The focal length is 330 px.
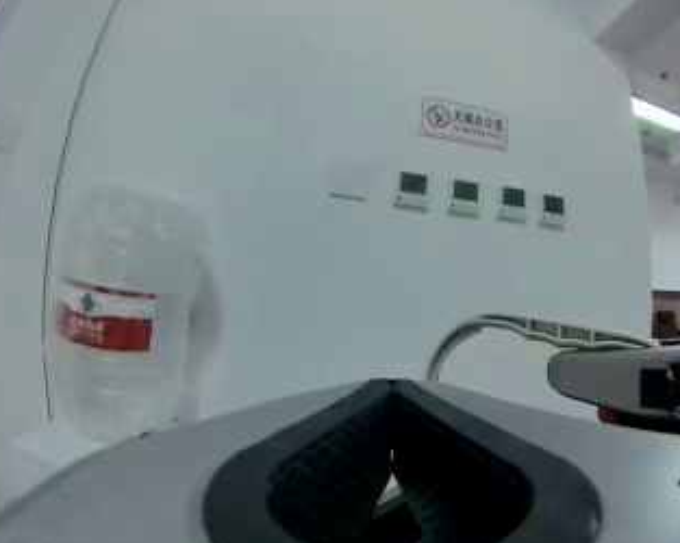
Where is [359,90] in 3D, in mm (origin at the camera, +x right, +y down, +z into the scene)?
(42, -469, 768)

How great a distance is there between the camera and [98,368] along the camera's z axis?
488 millimetres

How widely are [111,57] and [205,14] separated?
0.31 metres

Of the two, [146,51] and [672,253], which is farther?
[672,253]

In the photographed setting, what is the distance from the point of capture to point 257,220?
745mm

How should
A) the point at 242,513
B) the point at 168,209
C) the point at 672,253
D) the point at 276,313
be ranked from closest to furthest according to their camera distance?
the point at 242,513 → the point at 168,209 → the point at 276,313 → the point at 672,253

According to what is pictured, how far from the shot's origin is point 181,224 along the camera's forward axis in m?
0.54

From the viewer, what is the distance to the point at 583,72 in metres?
0.79

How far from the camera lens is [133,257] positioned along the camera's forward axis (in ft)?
1.64

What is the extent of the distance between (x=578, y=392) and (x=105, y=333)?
609 mm

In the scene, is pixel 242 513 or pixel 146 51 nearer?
pixel 242 513

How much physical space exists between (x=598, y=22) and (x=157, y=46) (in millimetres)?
1519

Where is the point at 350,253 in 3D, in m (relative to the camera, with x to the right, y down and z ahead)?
(0.024, -0.041, 0.745)

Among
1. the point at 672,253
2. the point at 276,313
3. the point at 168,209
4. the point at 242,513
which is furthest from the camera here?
the point at 672,253

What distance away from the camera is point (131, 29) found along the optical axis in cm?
76.5

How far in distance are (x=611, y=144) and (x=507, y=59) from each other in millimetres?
437

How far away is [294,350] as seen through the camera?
0.73 metres

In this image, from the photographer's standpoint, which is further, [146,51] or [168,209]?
[146,51]

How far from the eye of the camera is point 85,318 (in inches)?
18.76

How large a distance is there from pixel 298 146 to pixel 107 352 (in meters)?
0.58

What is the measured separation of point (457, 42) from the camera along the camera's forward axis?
783 mm

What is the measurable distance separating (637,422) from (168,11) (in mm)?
1274

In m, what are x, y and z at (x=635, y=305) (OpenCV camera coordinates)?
(0.855, 0.130, 0.745)
